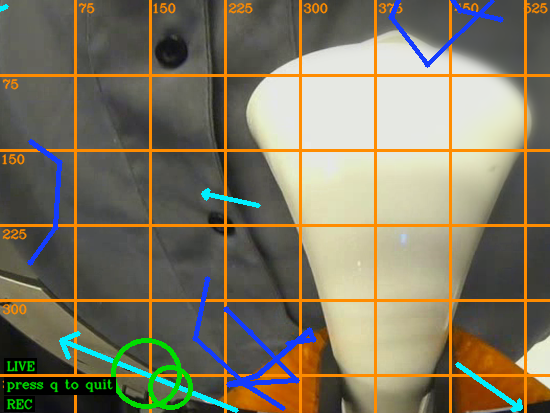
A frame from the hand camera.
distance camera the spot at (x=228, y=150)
It's about 0.141 m away.
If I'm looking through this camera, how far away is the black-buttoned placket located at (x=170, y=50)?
About 0.120 m from the camera.
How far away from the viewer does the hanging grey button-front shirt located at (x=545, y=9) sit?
Depth: 0.072 m.
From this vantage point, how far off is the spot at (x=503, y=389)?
It's roughly 0.073 m from the lens.
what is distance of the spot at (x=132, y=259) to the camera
That's 0.204 m.
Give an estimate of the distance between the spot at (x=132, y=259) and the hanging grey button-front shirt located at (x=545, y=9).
Best guess: 0.262 m.
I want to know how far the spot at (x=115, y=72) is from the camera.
It's roughly 0.129 m from the lens.
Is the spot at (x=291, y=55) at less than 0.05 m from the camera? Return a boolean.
false
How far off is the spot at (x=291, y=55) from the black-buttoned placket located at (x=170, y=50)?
Roughly 0.053 m.
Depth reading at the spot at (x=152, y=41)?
Approximately 0.119 m.
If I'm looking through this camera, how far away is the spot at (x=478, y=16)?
Approximately 0.083 m.
